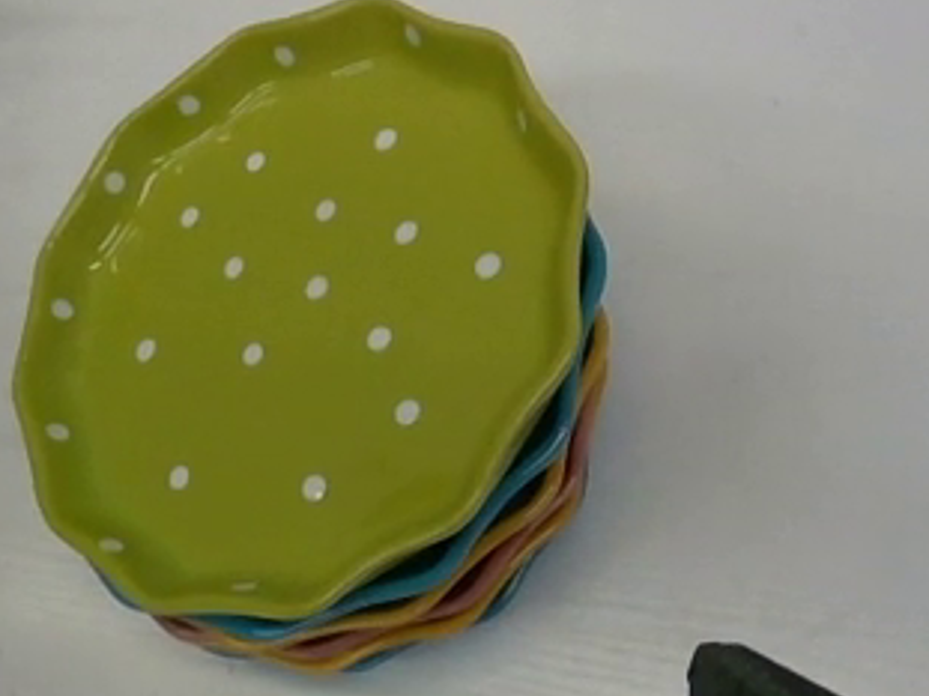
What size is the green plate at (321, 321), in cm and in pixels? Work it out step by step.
Actual span ~ 19.3 cm
Edge pixels: (125, 592), (478, 27)
Span in the image = sqrt((478 - 125)**2 + (592 - 27)**2) = 666 px
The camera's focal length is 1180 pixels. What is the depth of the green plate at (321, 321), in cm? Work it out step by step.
Distance = focal length * actual span / span in the image = 1180 * 19.3 / 666 = 34.2 cm
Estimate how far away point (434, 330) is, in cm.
34.2
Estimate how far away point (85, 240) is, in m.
0.396
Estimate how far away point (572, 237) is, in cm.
32.2
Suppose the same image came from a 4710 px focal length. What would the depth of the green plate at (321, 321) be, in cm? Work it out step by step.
Distance = focal length * actual span / span in the image = 4710 * 19.3 / 666 = 136.5 cm
